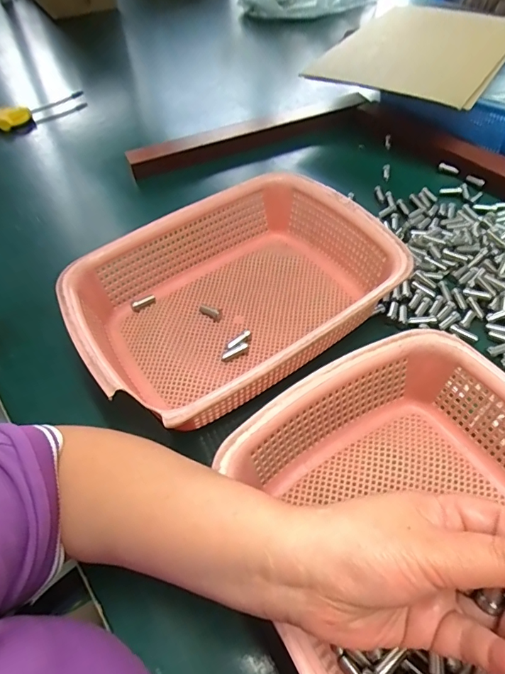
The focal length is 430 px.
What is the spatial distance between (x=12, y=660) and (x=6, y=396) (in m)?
0.305

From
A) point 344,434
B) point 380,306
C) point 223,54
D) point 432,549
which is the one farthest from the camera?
point 223,54

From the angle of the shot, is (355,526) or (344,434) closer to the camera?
(355,526)

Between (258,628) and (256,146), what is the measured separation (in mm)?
611

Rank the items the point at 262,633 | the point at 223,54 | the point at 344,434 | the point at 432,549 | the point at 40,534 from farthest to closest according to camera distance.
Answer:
the point at 223,54, the point at 344,434, the point at 262,633, the point at 40,534, the point at 432,549

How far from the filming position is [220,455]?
0.291 metres

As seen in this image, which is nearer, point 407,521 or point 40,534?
point 407,521

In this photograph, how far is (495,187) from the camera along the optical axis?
55.2 centimetres

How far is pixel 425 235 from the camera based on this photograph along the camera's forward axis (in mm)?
497

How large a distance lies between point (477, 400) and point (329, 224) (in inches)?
8.95

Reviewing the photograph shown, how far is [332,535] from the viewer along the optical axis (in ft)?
0.632

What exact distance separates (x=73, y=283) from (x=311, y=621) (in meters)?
0.348

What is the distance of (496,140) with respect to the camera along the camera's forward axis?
1.919 feet

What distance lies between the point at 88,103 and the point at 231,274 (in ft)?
2.071

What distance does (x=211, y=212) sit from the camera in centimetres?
47.4

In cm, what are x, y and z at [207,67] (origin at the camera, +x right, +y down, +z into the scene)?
(-10.7, -64.4, 103.3)

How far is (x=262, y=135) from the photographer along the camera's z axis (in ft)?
2.133

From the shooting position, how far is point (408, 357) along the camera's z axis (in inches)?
13.13

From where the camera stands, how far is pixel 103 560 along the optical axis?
278mm

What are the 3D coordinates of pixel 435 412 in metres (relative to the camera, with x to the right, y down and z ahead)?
(0.152, 0.063, 0.361)

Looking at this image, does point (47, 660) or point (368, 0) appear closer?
point (47, 660)

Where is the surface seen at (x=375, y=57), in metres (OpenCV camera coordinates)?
(0.181, -0.411, 0.636)

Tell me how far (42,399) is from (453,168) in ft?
1.917
